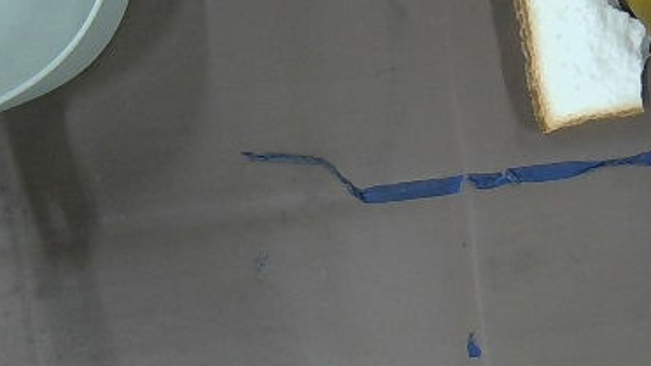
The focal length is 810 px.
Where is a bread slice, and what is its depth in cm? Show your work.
Location: (585, 48)
Edges: (521, 34), (629, 15)
Span in the image = sqrt((629 - 521)^2 + (34 - 15)^2) = 110 px
Physical span: about 6.1 cm
Depth = focal length * physical span / span in the image = 810 * 6.1 / 110 = 44.9 cm
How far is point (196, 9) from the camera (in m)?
0.45
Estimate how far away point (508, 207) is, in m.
0.47
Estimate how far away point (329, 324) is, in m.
0.47
